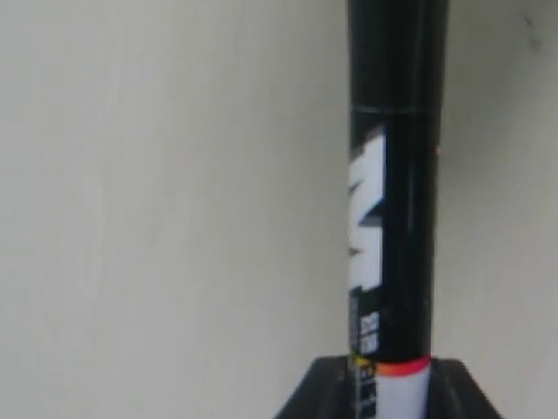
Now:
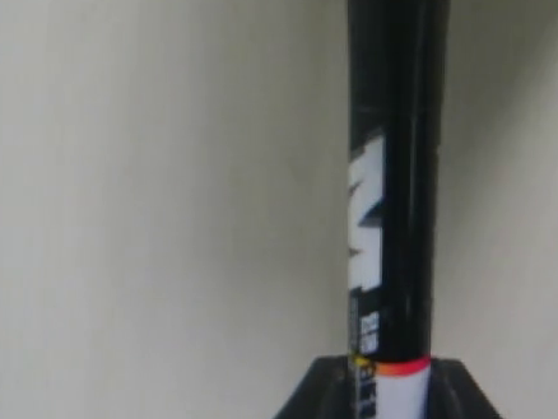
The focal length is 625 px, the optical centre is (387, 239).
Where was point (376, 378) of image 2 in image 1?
moved
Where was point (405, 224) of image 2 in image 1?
moved
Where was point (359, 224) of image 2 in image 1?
moved
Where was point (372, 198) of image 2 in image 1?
moved
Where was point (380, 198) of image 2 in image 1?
moved
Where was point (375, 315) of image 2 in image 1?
moved
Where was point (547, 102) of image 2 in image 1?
out of view
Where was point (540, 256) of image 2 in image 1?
out of view
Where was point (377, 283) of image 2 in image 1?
moved
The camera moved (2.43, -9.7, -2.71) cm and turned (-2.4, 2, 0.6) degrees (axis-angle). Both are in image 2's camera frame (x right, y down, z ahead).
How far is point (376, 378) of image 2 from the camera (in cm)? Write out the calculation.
Same point in image 1: it moved, so can't triangulate
Estimated depth ≈ 9.5 cm
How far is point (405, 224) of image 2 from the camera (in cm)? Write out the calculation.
Same point in image 1: it moved, so can't triangulate
Estimated depth ≈ 8.8 cm
